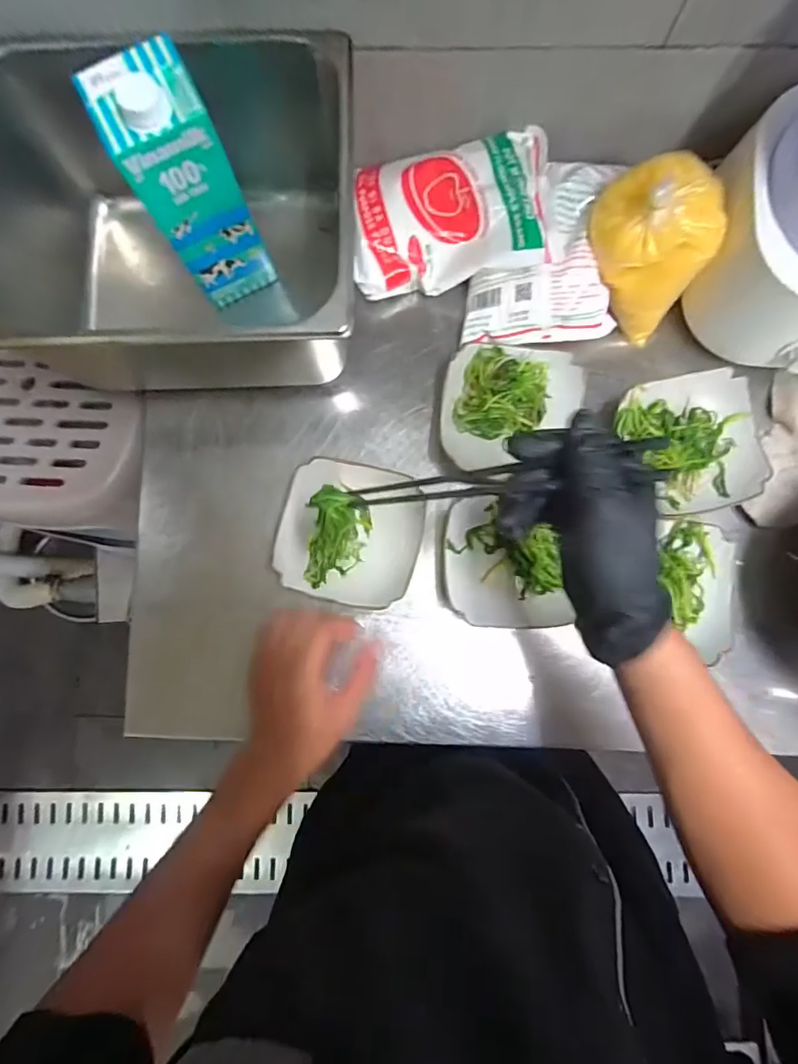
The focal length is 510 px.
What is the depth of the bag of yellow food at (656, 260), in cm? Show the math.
Edge pixels: (719, 179), (612, 314)
Real size ≈ 16.3 cm
Apparent size = √((719 − 612)² + (314 − 179)²) = 172 px
Distance = focal length × real size ÷ apparent size = 510 × 16.3 ÷ 172 = 48.3 cm
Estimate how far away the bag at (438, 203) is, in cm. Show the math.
Edge pixels: (354, 245), (542, 197)
Real size ≈ 19.7 cm
Apparent size = √((542 − 354)² + (245 − 197)²) = 194 px
Distance = focal length × real size ÷ apparent size = 510 × 19.7 ÷ 194 = 51.8 cm
